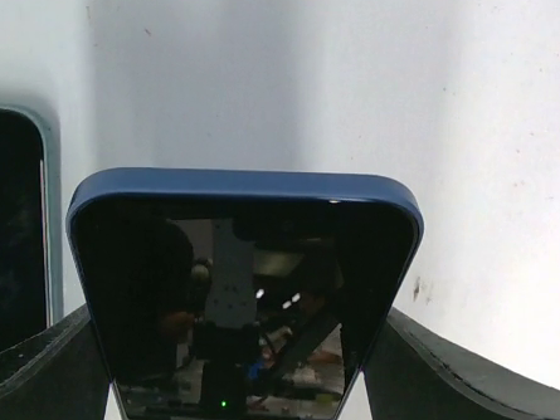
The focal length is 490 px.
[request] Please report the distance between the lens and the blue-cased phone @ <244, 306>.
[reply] Close to 0.108 metres.
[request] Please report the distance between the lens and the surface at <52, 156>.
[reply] Close to 0.166 metres.
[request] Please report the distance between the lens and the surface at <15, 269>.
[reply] Close to 0.169 metres.
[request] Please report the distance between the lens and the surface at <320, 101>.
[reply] Close to 0.184 metres.
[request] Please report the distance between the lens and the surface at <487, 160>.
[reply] Close to 0.203 metres.
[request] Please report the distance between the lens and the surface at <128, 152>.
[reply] Close to 0.174 metres.
